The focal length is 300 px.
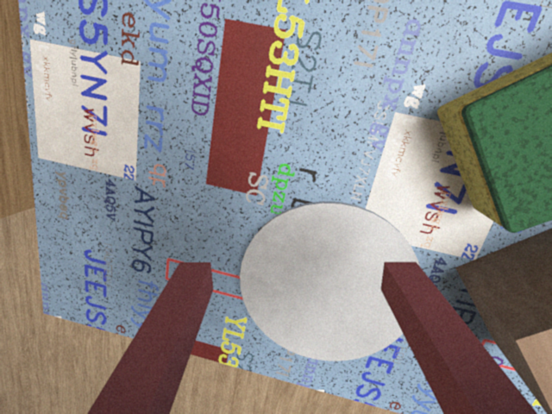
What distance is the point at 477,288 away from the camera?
0.144 metres

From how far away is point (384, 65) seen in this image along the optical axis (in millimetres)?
141

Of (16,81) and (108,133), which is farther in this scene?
(16,81)

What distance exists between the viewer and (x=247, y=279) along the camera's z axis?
18.2 cm

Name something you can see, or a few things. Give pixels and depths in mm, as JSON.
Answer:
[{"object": "coaster", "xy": [323, 280], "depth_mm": 175}]

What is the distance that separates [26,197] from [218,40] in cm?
37.5

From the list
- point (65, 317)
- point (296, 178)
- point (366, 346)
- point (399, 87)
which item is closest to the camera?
point (399, 87)

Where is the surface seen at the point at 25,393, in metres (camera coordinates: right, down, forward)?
(-1.126, 0.839, 1.360)

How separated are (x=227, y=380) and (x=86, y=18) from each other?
125.7 cm

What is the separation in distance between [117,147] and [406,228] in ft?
0.549

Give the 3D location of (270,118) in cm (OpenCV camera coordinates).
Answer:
(-0.3, -4.5, 15.6)

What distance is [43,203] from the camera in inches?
7.58

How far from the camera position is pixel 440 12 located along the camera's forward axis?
13.1 cm

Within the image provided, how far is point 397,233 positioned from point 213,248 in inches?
4.15

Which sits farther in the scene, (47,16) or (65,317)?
(65,317)

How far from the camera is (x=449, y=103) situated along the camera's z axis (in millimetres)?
136

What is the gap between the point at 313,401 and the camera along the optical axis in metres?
1.120

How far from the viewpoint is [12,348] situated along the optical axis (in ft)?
4.206
